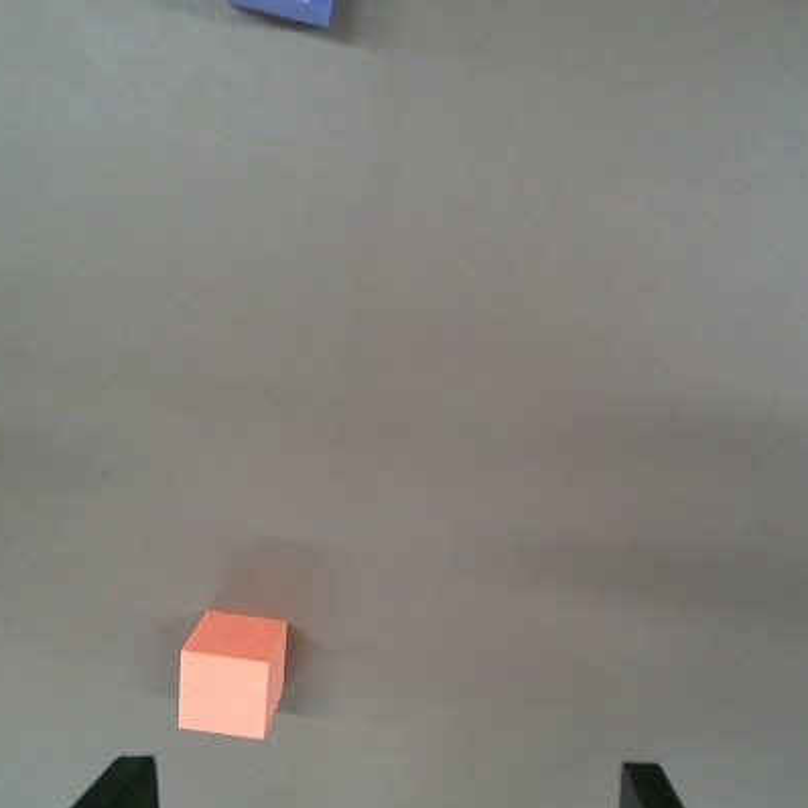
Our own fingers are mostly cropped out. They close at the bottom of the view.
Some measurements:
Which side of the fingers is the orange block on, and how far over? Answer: 5.2 inches left
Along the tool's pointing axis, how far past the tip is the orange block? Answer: 14.0 inches
